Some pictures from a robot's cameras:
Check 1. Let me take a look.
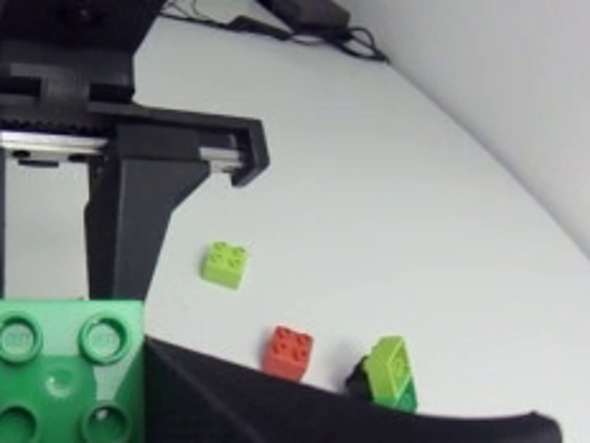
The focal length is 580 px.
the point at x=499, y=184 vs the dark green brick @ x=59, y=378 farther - The point at x=499, y=184.
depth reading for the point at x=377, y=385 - 16 inches.
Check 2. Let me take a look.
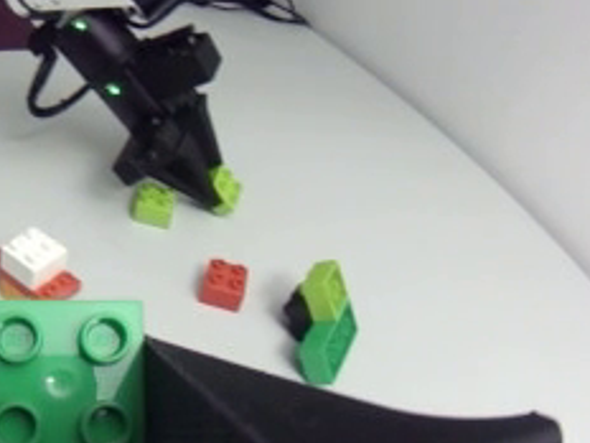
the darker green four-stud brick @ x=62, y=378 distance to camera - 4 inches.
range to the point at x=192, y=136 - 20 inches.
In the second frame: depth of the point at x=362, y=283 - 20 inches.
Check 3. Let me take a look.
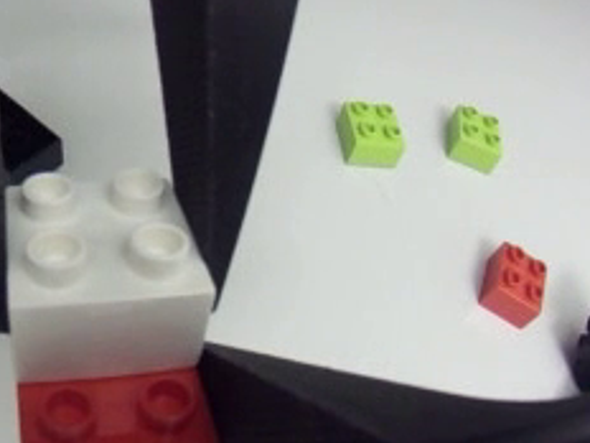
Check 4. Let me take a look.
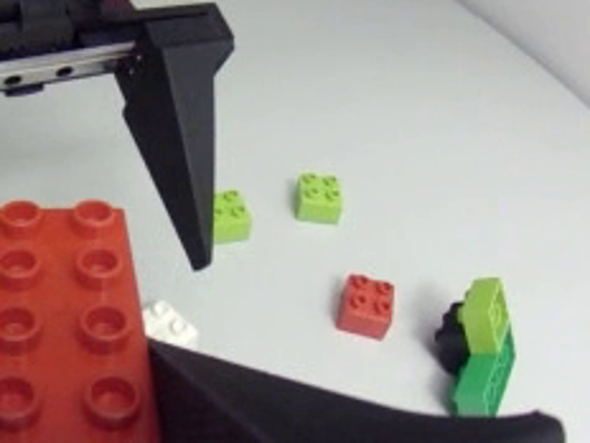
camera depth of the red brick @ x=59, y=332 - 4 inches.
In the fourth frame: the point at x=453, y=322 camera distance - 14 inches.
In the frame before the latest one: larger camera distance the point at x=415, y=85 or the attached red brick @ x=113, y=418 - The point at x=415, y=85.
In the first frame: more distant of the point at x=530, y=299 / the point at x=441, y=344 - The point at x=530, y=299.
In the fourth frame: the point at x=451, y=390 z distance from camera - 14 inches.
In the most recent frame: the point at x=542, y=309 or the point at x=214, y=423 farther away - The point at x=542, y=309.
